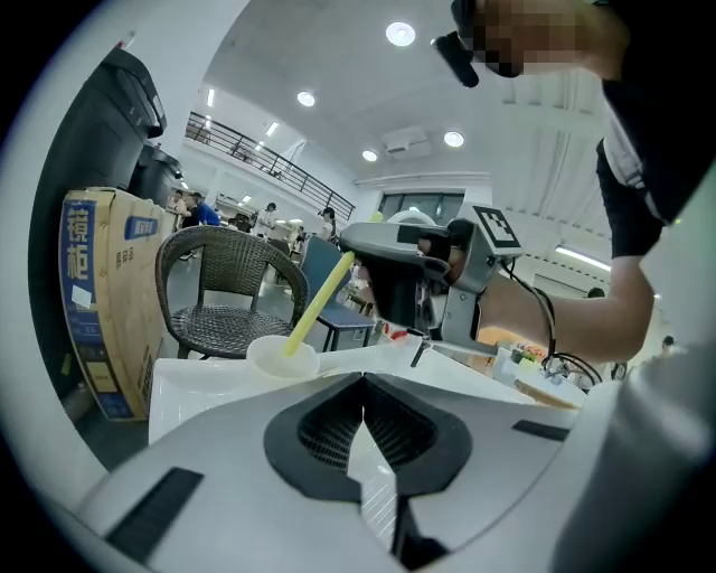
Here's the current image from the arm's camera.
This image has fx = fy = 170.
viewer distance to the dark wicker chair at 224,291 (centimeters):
59.2
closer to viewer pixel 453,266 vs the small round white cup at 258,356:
pixel 453,266
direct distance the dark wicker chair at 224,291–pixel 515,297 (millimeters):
850
